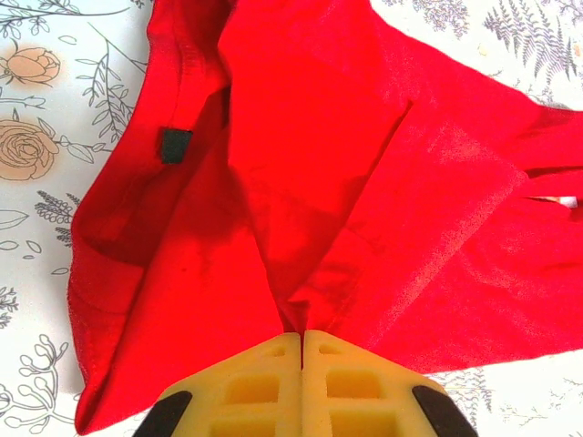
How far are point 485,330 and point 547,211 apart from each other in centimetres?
12.9

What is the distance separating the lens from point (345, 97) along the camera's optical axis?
0.721 ft

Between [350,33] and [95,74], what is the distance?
15.6 cm

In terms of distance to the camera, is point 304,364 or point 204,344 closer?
point 304,364

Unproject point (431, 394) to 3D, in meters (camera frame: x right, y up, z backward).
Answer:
(0.024, -0.030, -0.061)

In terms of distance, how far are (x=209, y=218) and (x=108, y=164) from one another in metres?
0.051

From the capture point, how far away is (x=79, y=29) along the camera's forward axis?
167 millimetres

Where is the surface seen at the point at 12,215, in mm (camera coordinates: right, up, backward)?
(-116, 2, -144)

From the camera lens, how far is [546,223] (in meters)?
0.298

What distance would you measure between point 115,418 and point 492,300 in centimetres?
24.9

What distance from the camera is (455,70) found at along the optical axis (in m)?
0.280

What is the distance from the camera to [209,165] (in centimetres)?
17.7

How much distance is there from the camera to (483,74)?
292 millimetres

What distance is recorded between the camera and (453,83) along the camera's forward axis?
0.276 metres

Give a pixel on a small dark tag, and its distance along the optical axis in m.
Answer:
[177, 143], 0.170 m

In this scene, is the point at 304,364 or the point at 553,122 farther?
the point at 553,122

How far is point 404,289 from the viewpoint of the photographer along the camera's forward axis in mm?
196
